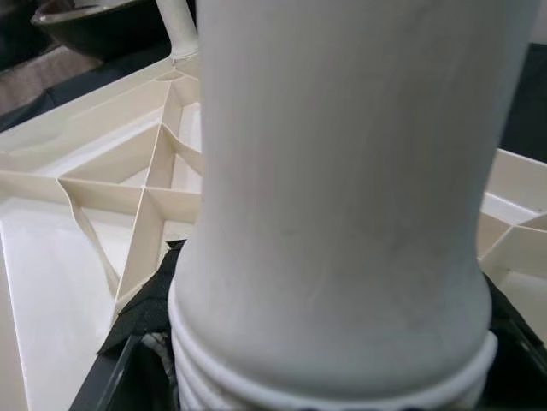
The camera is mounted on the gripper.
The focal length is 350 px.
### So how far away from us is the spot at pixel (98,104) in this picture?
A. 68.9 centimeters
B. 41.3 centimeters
B.

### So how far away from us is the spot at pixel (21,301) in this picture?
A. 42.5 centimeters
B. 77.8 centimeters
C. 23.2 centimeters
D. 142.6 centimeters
C.

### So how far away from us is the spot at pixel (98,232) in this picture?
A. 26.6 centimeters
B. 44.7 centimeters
A.

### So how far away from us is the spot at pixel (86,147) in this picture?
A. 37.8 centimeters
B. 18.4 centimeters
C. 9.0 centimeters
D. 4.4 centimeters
A.

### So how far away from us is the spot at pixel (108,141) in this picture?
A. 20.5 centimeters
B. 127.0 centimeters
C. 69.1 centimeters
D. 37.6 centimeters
D.

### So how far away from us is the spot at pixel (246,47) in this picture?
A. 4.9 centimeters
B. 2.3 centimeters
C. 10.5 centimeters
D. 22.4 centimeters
A.

